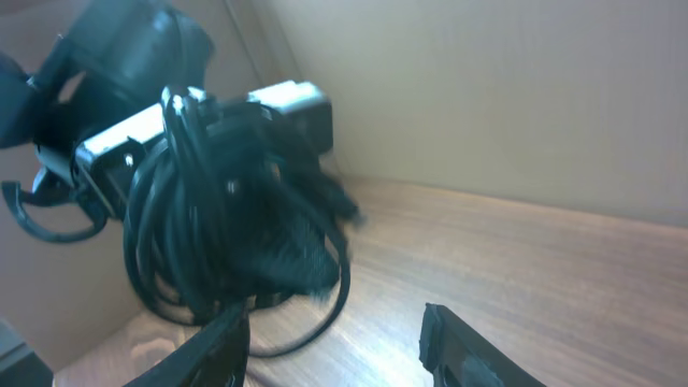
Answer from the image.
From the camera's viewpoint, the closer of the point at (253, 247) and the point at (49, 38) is the point at (253, 247).
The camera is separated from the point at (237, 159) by 13.8 cm.
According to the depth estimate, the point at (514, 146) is 56.7 cm from the camera.
